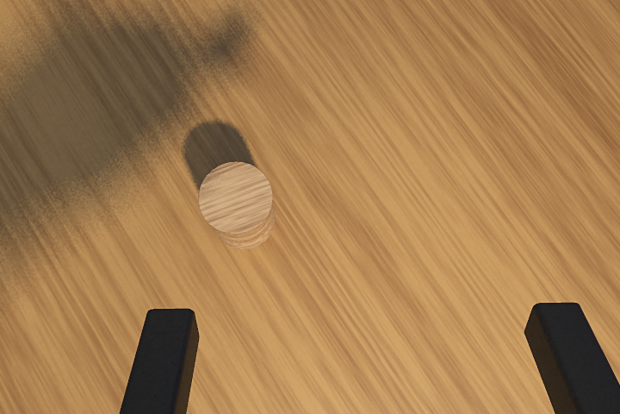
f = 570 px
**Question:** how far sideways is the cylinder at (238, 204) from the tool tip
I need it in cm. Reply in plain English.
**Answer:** To be in line with the cylinder at (238, 204), the fingertips should slide 4.6 centimetres left.

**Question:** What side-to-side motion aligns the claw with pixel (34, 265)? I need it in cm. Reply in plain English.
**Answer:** The lateral move that lines the hand up with pixel (34, 265) is 17.5 centimetres left.

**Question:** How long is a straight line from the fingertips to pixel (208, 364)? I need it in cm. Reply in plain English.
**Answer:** The separation between the fingertips and pixel (208, 364) measures 24.9 centimetres.

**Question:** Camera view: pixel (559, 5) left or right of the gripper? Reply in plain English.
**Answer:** To reach pixel (559, 5), the hand has to go right.

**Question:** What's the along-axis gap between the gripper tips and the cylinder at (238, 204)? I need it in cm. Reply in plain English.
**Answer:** The along-axis distance from the fingertips to the cylinder at (238, 204) works out to 16.5 centimetres.

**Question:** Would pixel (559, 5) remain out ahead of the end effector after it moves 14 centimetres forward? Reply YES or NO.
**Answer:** YES

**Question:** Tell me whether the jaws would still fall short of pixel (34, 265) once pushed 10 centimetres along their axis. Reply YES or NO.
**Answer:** YES

